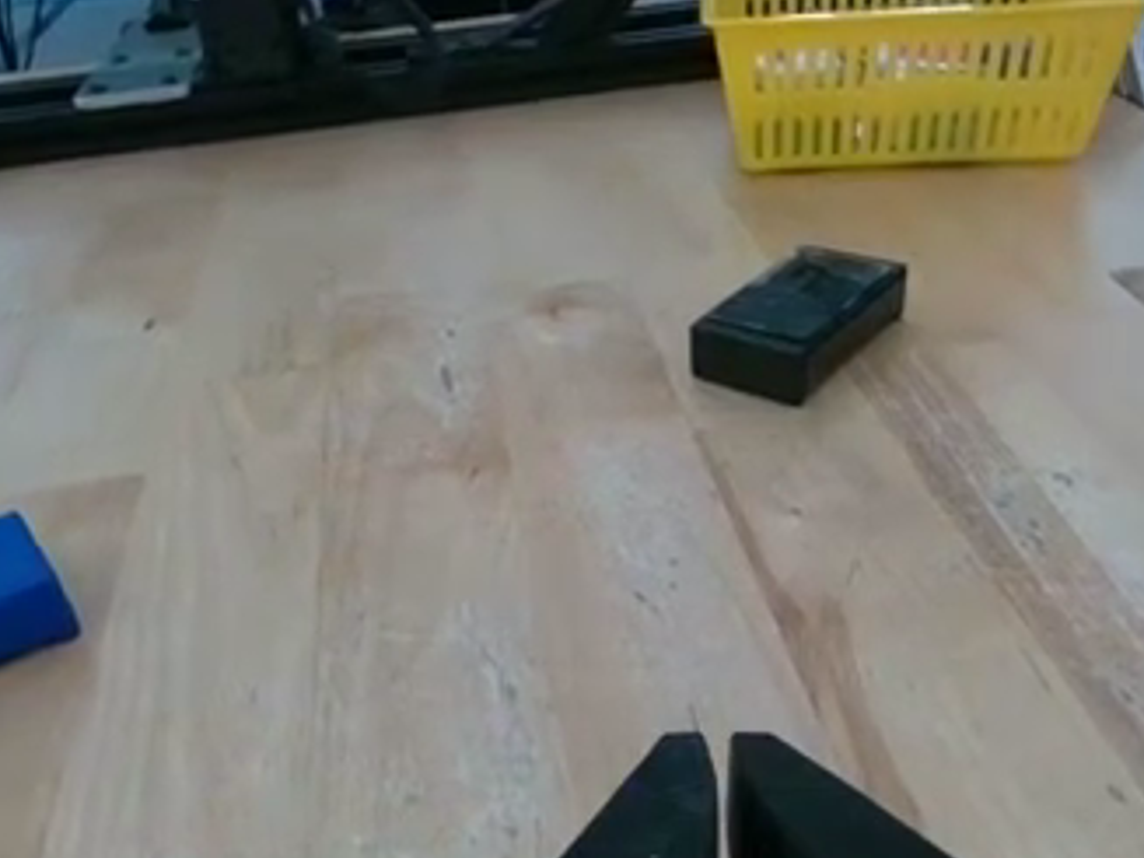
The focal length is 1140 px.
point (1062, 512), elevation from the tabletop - 0.0cm.
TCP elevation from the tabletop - 6.9cm.
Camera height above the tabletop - 15.3cm.
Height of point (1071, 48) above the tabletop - 4.2cm.
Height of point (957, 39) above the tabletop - 4.6cm.
